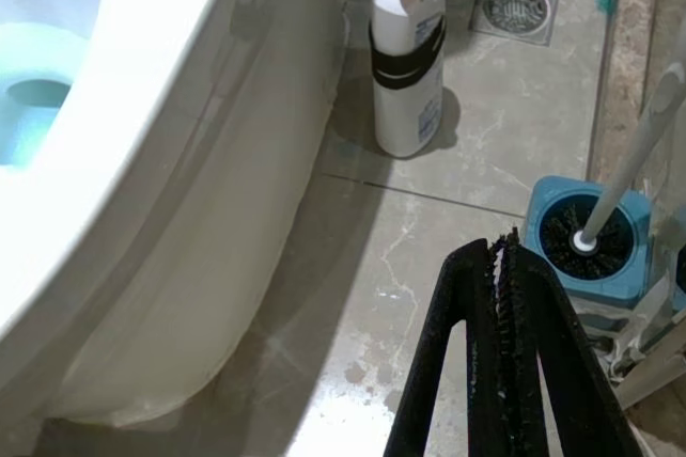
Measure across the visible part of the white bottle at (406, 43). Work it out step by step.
Actual size ≈ 6.5 cm
Opposite edges: (372, 43), (441, 43)
Apparent size = 441 - 372 = 69 px
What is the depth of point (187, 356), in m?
0.62
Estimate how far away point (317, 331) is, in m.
0.71
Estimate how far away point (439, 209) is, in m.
0.76
